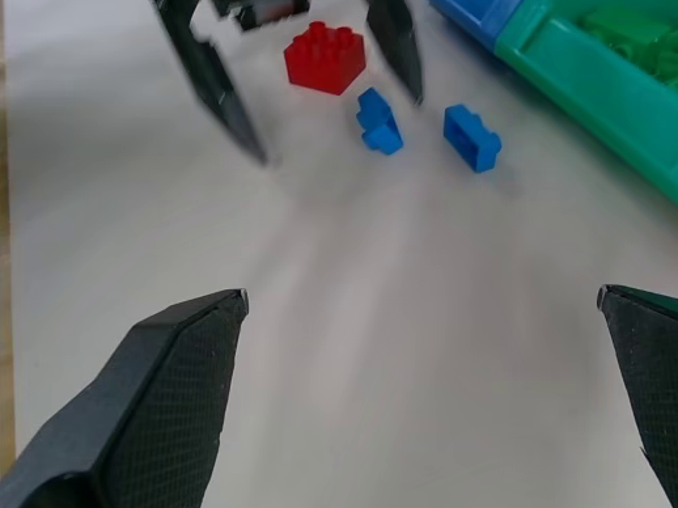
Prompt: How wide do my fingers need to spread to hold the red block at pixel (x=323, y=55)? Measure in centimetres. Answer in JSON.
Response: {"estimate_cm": 4}

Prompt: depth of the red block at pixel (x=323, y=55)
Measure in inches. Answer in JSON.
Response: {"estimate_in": 10}

